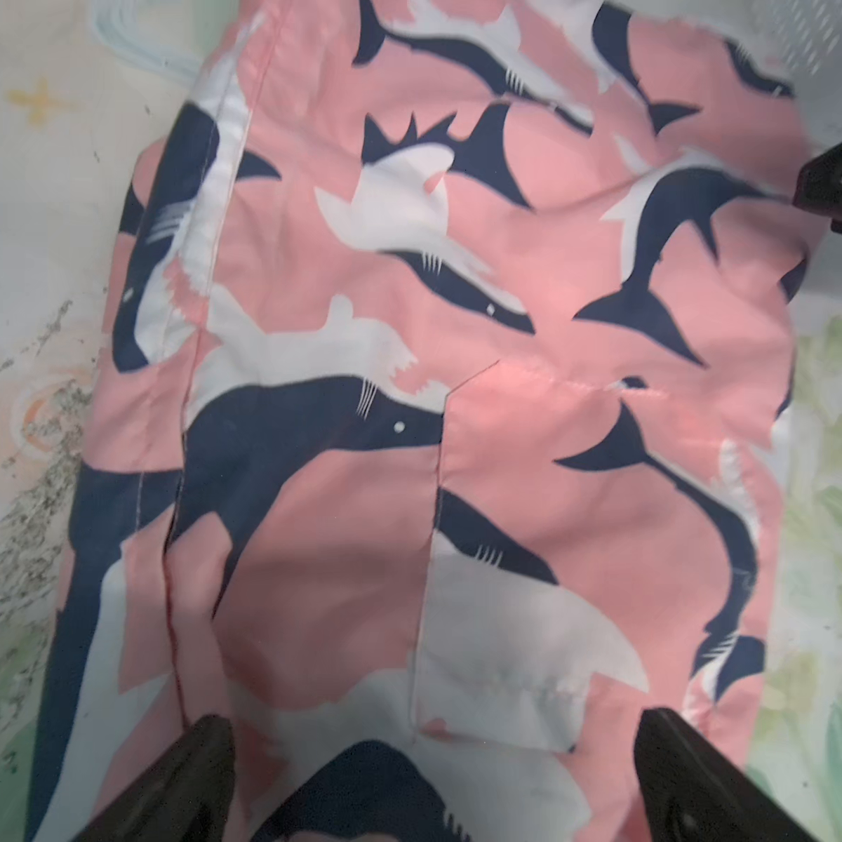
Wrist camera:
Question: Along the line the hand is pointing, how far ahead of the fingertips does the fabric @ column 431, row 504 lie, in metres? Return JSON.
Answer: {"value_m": 0.068}

